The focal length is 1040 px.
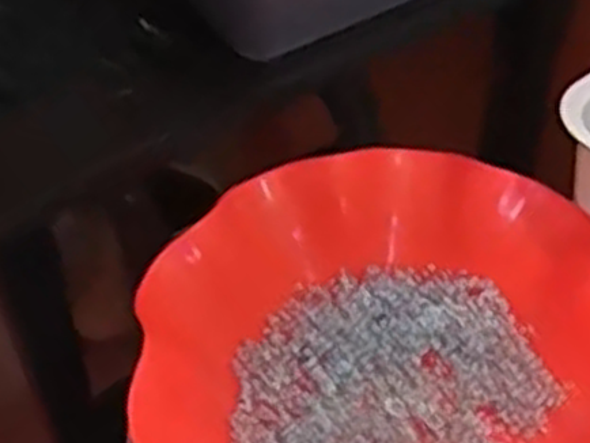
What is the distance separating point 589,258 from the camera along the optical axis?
0.48m

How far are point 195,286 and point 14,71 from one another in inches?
6.10

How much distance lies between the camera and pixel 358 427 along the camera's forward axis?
1.562 feet

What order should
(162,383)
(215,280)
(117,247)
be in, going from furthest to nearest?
(117,247), (215,280), (162,383)

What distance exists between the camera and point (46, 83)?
0.54 m

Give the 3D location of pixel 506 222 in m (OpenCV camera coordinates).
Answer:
(0.103, 0.000, 0.510)

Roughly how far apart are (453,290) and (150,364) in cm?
15.9

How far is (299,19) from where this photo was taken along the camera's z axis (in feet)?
1.73

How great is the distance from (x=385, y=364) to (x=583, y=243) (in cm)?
10.8

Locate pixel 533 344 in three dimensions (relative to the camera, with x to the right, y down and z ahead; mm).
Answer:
(114, 59, 497)

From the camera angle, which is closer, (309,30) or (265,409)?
(265,409)

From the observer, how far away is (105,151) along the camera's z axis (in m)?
0.50

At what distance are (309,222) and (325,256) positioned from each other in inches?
0.77

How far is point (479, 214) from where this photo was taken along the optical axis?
518 mm

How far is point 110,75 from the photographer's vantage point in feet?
1.76

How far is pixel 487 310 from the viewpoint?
1.666 ft

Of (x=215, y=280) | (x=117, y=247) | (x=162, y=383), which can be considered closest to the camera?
(x=162, y=383)

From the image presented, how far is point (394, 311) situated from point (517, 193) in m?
0.08

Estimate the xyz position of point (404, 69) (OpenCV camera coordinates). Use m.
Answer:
(0.064, -0.089, 0.616)

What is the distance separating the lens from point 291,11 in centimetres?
52.1

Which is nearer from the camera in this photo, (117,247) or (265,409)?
(265,409)

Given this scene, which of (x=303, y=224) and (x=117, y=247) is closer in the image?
(x=303, y=224)

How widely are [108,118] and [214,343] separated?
127 mm
